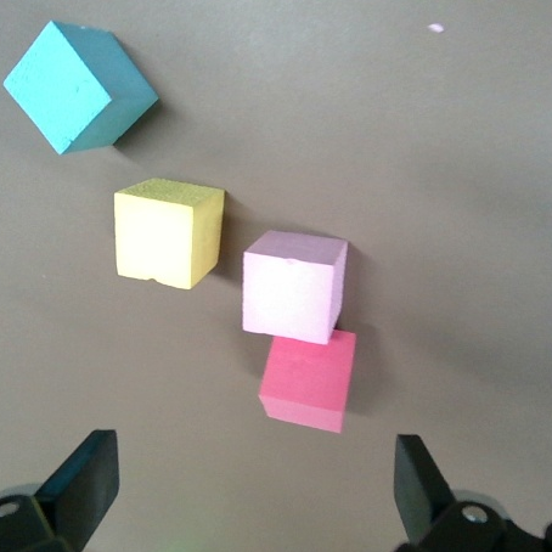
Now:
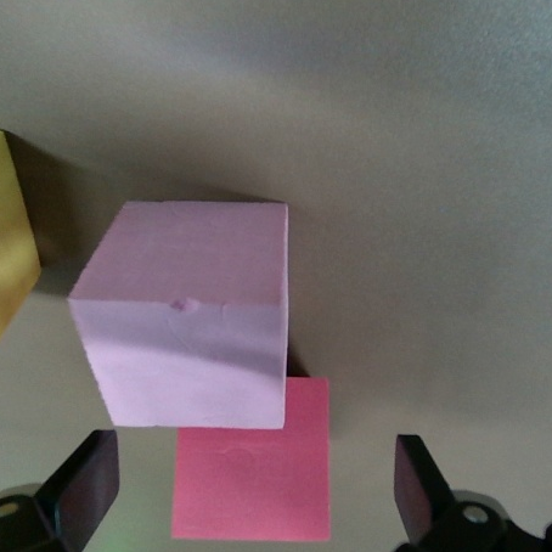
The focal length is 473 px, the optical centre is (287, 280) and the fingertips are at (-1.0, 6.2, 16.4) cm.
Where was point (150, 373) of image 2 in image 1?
[268, 298]
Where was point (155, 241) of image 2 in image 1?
[282, 242]
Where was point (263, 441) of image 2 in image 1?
[315, 357]
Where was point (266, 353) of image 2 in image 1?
[324, 291]
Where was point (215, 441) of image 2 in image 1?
[290, 354]
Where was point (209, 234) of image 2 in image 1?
[307, 243]
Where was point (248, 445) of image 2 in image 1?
[307, 358]
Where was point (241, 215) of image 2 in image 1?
[323, 240]
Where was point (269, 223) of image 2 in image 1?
[337, 243]
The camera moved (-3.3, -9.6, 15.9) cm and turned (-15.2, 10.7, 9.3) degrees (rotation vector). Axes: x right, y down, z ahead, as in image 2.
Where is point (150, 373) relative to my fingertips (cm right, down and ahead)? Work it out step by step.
Same point in image 1: (268, 298)
Lens distortion: small
With the camera's turn undone = (268, 298) rotated by (15.2, -10.7, -9.3) degrees = (169, 180)
Disparity in y = 180 − 373 = -193 px
Pixels from centre = 180 − 280 = -100 px
Depth = (focal length × move down − pixels from centre × move ahead) / disparity = (473 × (-9.6) − (-100) × 15.9) / (-193) = (-4540.8 − (-1590)) / (-193) = -2950.8 / (-193) = 15.3 cm
Right of the camera = (x − centre x) × depth / focal length = (150 − 287) × 15.3 / 473 = -4.4 cm
Down from the camera = (y − centre y) × depth / focal length = (373 − 280) × 15.3 / 473 = 3.0 cm
From the fingertips = (right, down, depth) − fingertips = (-4.4, 3.0, 15.3) − (-1.0, 6.2, 16.4) = (-3.4, -3.2, -1.1) cm
Is that point where the fingertips would close? no
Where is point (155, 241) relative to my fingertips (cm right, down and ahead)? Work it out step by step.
Same point in image 1: (282, 242)
Lens distortion: small
With the camera's turn undone = (282, 242) rotated by (15.2, -10.7, -9.3) degrees = (172, 117)
Disparity in y = 117 − 241 = -124 px
Pixels from centre = 117 − 280 = -163 px
Depth = (focal length × move down − pixels from centre × move ahead) / disparity = (473 × (-9.6) − (-163) × 15.9) / (-124) = (-4540.8 − (-2591.7)) / (-124) = -1949.1 / (-124) = 15.7 cm
Right of the camera = (x − centre x) × depth / focal length = (155 − 287) × 15.7 / 473 = -4.4 cm
Down from the camera = (y − centre y) × depth / focal length = (241 − 280) × 15.7 / 473 = -1.3 cm
From the fingertips = (right, down, depth) − fingertips = (-4.4, -1.3, 15.7) − (-1.0, 6.2, 16.4) = (-3.4, -7.5, -0.7) cm
Is that point where the fingertips would close? no
